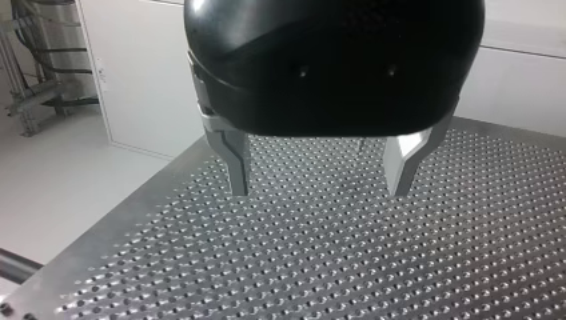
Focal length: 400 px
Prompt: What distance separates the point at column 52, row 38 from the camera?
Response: 193.3cm

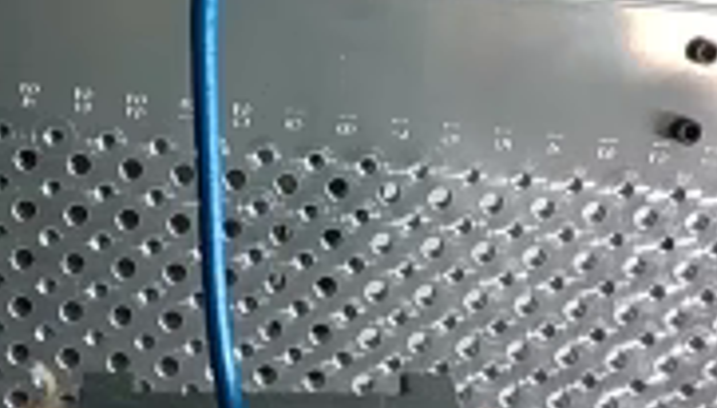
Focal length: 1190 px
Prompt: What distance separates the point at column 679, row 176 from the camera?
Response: 47.1cm

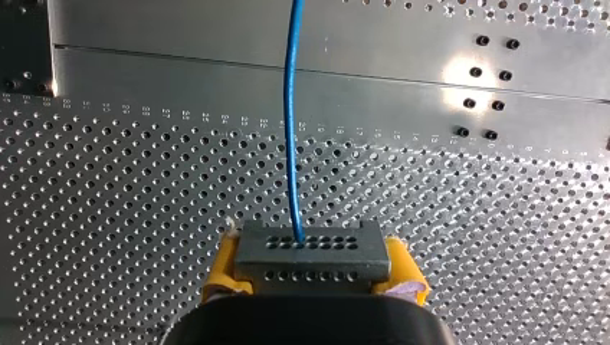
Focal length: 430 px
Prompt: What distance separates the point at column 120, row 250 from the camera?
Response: 49.1cm

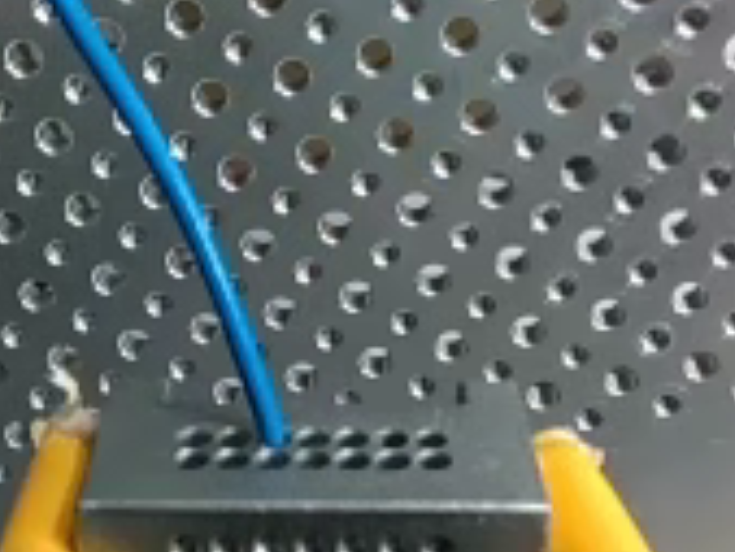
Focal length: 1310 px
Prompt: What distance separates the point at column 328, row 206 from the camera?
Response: 32.0cm

